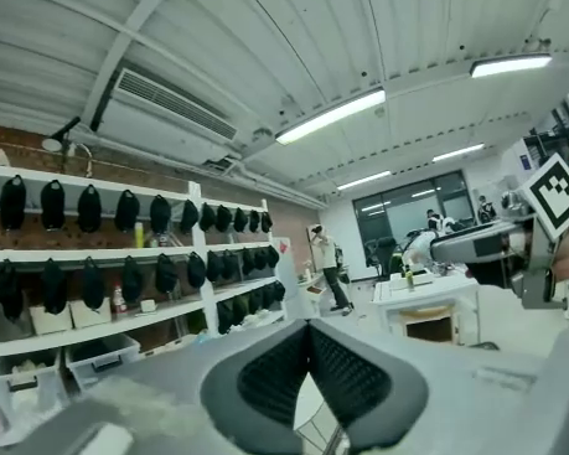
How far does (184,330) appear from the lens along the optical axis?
1.664m

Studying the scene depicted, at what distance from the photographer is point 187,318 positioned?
1751mm

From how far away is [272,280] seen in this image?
2.152 meters

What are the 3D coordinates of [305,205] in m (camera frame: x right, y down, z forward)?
(0.578, -0.615, 5.122)

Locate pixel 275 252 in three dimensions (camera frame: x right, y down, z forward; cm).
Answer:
(-10.3, 29.3, 219.6)

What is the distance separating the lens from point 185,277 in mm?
1870

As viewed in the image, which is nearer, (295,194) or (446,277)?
(446,277)

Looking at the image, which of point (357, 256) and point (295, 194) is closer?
point (295, 194)

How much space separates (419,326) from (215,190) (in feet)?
9.419

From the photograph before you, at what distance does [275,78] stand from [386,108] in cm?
161.4

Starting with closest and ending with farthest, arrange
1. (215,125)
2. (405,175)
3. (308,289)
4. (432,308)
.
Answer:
(432,308), (215,125), (308,289), (405,175)

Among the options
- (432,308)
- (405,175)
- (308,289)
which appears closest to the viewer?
(432,308)

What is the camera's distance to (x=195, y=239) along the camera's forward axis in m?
1.450

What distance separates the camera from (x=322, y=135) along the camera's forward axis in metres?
2.714

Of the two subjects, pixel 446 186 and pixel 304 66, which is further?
pixel 446 186

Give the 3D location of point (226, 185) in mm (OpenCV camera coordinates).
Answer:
(-911, -653, 2857)

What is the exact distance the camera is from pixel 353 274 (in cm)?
527.6

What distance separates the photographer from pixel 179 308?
1.192 metres

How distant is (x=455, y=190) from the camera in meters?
4.145

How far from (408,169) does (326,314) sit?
14.922ft

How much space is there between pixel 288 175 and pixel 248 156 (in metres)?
1.518

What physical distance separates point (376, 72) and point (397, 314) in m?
2.350

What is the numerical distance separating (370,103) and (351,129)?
114.6 centimetres
